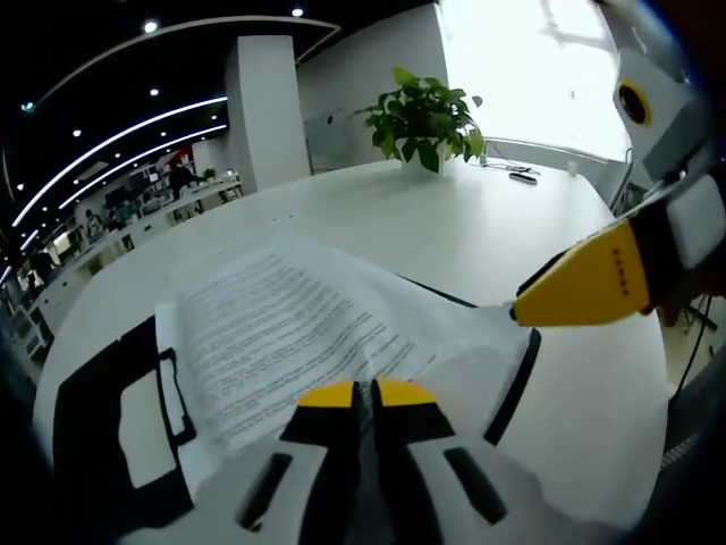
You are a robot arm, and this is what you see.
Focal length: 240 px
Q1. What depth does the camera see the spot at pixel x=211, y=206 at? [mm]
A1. 3898mm.

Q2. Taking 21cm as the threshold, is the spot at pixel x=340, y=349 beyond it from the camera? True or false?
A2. False.

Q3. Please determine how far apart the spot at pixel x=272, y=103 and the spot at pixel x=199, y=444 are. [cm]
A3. 302.7cm.

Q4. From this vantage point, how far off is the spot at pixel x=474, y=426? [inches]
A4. 3.3in.

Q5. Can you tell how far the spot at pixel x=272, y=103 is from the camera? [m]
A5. 2.098m.

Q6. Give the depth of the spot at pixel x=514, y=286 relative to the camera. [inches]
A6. 7.5in.

